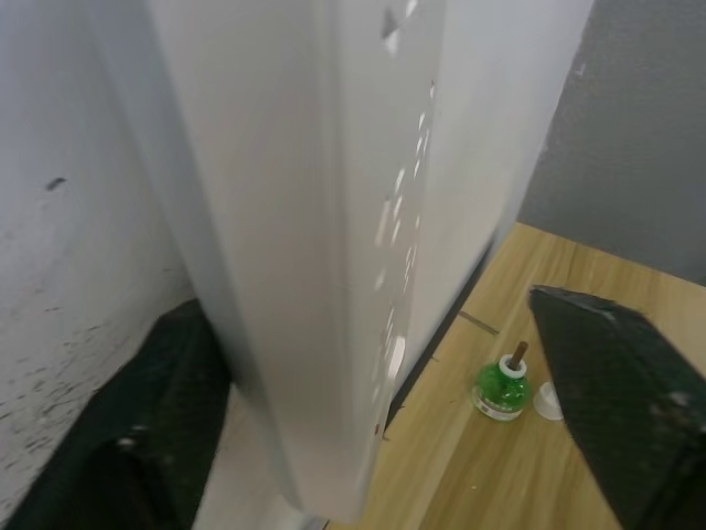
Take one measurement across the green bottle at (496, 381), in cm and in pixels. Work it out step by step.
Actual span ~ 3.9 cm
Opposite edges: (477, 383), (526, 380)
Span in pixels = sqrt((526 - 477)**2 + (383 - 380)**2) = 49 px
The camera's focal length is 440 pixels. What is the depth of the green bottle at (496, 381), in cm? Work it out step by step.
Distance from the camera = focal length * actual span / span in pixels = 440 * 3.9 / 49 = 35.0 cm
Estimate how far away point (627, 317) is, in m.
0.073
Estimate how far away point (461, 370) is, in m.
0.401
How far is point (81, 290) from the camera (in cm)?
7.3
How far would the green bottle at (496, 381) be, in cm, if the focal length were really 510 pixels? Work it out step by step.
Distance from the camera = focal length * actual span / span in pixels = 510 * 3.9 / 49 = 40.6 cm
